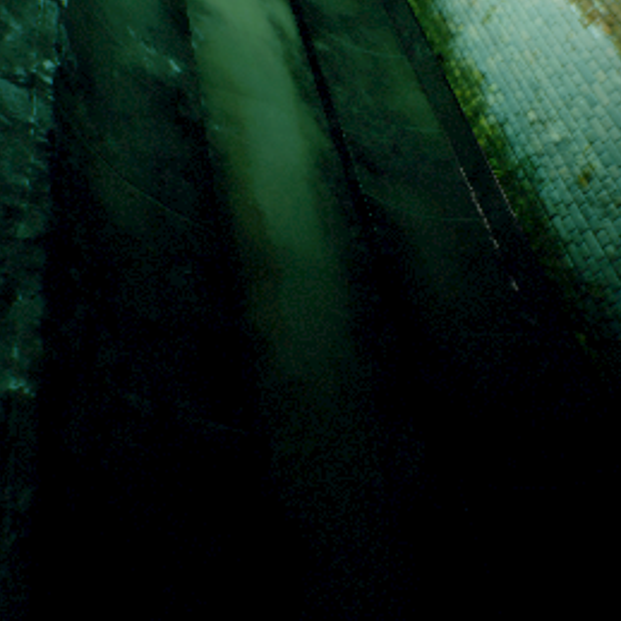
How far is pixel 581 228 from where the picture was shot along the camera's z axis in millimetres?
6334

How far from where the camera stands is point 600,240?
20.2 feet

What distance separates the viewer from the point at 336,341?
5005 millimetres

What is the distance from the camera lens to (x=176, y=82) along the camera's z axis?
5066mm

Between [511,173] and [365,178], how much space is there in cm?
157

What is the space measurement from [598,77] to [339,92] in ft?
7.96

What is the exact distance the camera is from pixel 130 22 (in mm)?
4977

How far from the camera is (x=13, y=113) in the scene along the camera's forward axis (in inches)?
129

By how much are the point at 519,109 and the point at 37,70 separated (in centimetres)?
499

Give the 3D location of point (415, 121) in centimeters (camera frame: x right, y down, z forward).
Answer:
(109, -197, 760)

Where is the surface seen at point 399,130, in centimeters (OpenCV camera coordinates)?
(89, -181, 739)

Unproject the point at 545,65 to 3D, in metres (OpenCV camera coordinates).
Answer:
(2.31, -2.41, 7.06)

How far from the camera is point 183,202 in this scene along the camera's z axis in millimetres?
4392

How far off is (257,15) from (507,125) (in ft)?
8.73

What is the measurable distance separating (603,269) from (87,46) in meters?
4.24

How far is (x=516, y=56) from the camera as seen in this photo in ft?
24.2

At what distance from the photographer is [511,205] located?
273 inches
